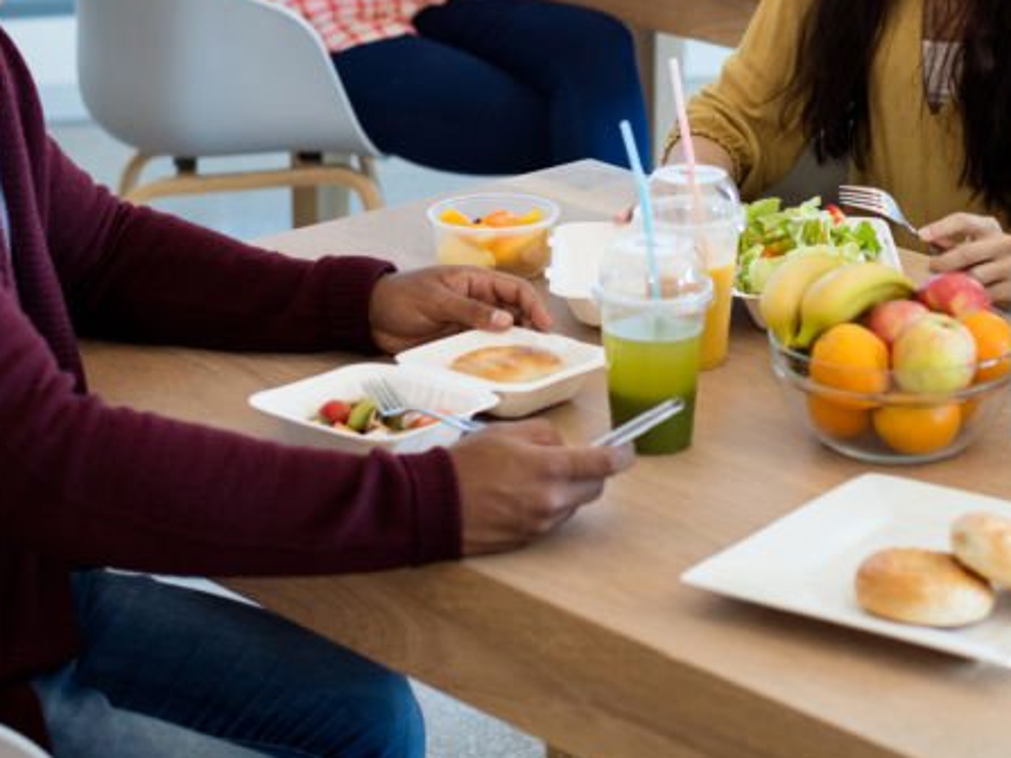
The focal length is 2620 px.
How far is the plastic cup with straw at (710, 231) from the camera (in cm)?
195.5
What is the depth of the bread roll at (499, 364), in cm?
189.4
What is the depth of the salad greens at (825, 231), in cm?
208.2
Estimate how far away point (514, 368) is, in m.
1.890
